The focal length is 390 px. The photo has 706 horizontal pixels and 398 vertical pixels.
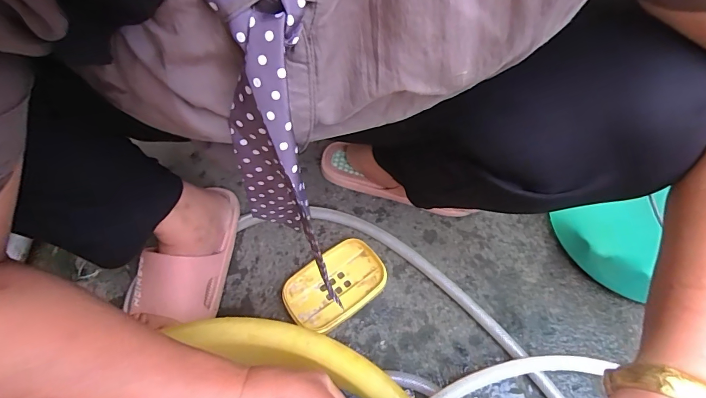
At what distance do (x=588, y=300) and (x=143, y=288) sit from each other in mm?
618

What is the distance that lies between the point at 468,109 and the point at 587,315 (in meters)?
0.436

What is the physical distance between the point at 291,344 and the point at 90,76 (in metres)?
0.277

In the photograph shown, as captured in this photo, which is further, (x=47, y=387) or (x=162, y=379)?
(x=162, y=379)

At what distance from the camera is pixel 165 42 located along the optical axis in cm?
19.3

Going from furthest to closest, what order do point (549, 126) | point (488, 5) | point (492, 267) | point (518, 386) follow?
point (492, 267), point (518, 386), point (549, 126), point (488, 5)

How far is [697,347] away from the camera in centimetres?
21.5

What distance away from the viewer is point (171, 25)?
189 millimetres

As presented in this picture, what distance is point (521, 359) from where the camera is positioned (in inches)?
19.95

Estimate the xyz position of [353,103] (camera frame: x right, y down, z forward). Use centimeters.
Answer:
(0.0, -5.8, 23.9)

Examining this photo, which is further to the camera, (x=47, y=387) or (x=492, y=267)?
(x=492, y=267)

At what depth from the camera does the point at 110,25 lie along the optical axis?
0.645 ft

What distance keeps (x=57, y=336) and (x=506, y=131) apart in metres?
0.325

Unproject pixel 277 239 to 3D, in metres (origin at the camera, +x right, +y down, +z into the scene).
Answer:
(-0.117, 0.063, 0.606)

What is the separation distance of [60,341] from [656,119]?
1.259 ft

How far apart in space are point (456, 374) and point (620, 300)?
0.889 feet

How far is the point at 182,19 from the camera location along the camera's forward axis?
18.8 cm

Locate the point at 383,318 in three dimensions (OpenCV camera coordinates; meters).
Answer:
(0.042, 0.168, 0.549)

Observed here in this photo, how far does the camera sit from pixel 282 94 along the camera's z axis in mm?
196

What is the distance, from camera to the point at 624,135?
23.5 centimetres

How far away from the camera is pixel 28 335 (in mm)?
236

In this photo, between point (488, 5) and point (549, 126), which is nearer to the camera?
point (488, 5)

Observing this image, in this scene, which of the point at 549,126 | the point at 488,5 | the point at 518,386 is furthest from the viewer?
the point at 518,386
